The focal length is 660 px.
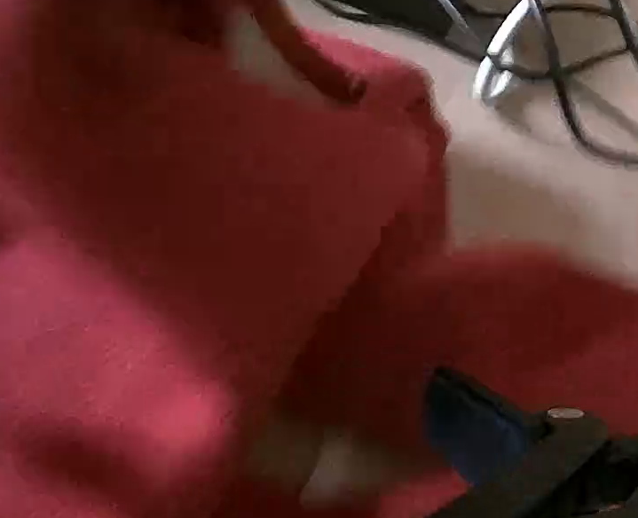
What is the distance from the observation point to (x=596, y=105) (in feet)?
1.194

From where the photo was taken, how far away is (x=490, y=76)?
371mm

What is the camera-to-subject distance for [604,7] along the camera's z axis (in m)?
0.327

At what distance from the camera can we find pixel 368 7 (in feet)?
1.181

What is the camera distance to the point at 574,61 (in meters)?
0.354

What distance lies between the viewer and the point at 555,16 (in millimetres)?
344

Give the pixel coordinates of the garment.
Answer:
[108, 193]
